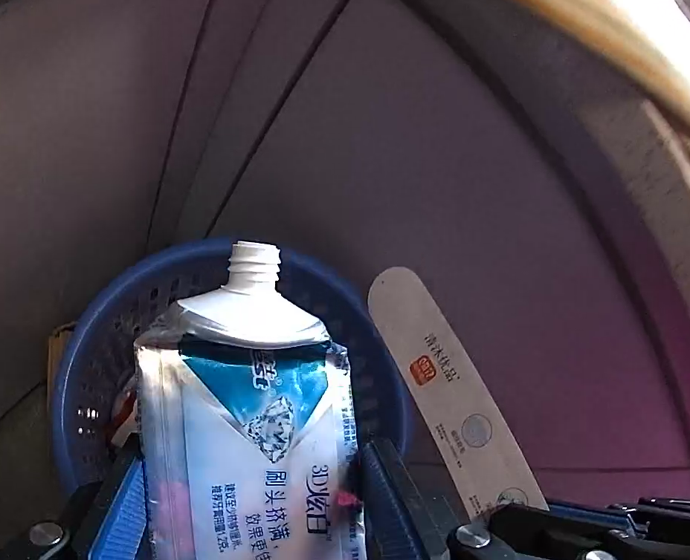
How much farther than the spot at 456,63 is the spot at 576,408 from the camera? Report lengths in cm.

8.7 cm

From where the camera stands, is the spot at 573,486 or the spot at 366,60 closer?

the spot at 366,60

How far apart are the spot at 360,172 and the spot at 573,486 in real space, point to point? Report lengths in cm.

32.0 cm

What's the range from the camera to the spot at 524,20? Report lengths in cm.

16.2 cm

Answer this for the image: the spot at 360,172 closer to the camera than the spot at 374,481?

no

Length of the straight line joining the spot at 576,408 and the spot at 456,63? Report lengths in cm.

24.7 cm

